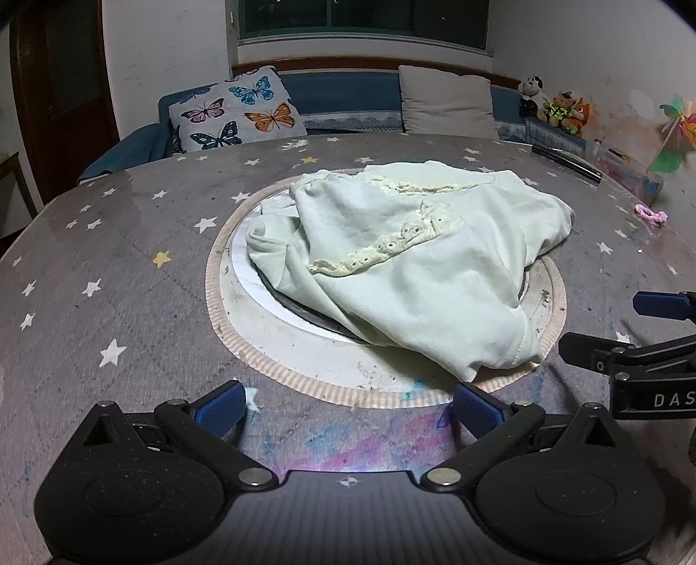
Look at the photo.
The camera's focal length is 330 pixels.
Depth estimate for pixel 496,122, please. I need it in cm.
165.6
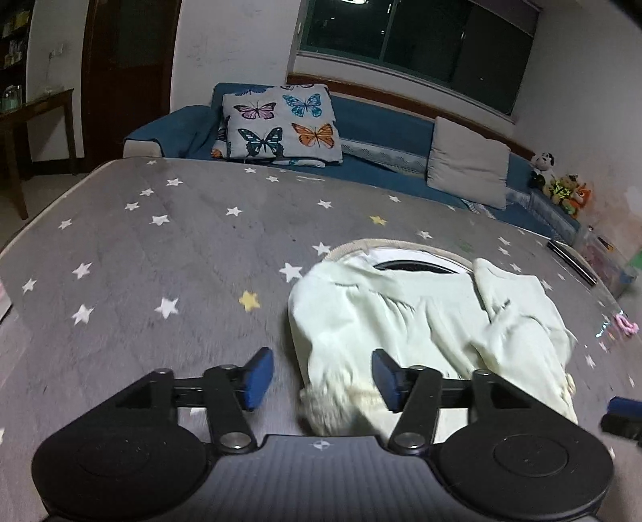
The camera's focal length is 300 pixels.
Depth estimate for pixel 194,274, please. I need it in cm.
29.3
